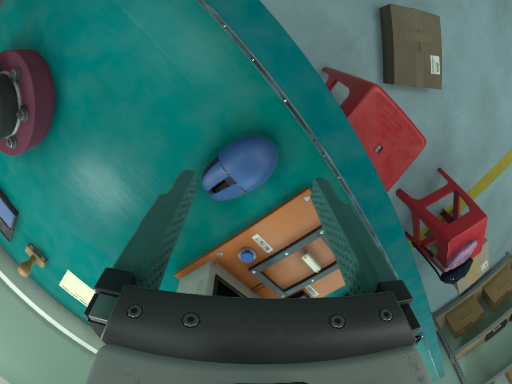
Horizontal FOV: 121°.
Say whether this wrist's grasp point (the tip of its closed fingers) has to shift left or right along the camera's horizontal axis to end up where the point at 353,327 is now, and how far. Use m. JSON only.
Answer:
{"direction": "right", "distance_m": 0.026}

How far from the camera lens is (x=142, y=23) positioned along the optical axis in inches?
8.84

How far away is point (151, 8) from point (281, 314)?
328 millimetres

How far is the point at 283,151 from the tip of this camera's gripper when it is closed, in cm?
15.0

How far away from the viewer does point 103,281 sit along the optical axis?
0.217 ft

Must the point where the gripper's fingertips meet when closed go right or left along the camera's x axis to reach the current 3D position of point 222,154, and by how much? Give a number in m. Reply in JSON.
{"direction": "left", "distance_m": 0.039}

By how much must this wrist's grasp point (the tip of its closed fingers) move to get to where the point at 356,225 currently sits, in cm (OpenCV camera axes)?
(5.0, 2.2, -5.6)

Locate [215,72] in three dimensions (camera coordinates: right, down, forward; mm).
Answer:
(-48, -140, 259)

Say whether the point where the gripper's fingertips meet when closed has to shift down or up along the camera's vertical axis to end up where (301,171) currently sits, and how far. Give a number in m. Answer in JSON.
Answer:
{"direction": "up", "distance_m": 0.022}

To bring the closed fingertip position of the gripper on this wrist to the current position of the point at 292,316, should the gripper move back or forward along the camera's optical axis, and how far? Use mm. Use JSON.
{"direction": "back", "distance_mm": 113}

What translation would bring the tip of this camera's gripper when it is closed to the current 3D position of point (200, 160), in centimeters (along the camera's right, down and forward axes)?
(-7.2, -3.6, 14.2)

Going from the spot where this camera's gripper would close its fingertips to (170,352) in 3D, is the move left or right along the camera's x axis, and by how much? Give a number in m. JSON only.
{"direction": "left", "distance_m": 0.018}

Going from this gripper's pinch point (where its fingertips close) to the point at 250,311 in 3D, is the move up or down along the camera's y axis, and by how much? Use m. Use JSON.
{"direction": "down", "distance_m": 0.036}

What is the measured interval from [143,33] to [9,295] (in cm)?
77.5

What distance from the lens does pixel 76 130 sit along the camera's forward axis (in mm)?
282

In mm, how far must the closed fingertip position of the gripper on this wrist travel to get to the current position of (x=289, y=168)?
158

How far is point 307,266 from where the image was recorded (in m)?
0.386

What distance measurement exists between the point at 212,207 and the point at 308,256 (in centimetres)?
16.3

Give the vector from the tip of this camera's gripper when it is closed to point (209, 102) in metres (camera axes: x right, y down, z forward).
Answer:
(-0.055, -0.103, 0.108)

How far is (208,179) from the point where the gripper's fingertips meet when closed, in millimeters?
143
